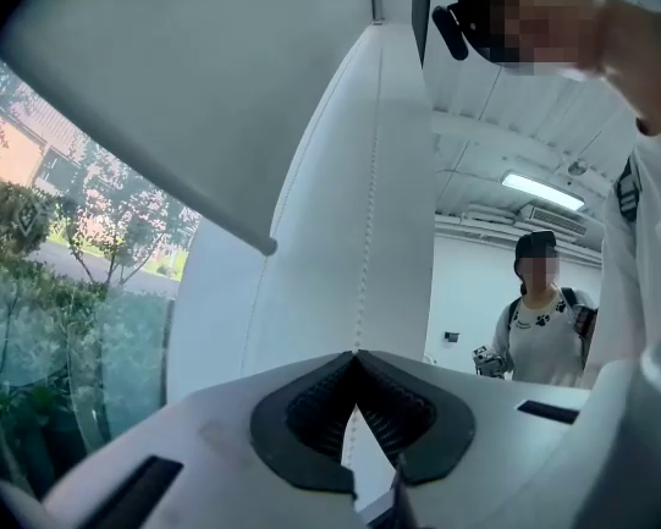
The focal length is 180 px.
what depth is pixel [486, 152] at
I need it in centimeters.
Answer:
121.0cm.
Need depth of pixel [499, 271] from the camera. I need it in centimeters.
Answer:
201.8cm.
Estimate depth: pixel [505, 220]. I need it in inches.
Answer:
69.1in.
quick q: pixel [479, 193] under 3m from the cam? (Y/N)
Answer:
Y.
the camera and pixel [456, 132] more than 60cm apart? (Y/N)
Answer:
Y.
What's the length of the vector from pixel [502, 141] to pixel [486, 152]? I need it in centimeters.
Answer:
23.3cm.
